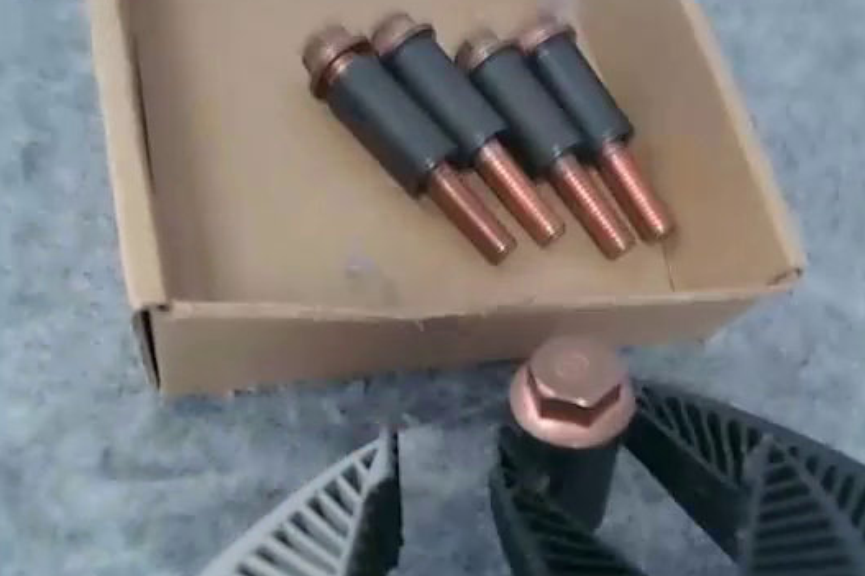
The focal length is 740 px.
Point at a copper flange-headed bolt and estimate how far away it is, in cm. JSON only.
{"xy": [350, 79], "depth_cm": 20.0}
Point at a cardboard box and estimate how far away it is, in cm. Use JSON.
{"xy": [281, 263], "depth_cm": 18.7}
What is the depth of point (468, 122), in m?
0.206
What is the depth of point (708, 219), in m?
0.215
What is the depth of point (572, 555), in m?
0.122
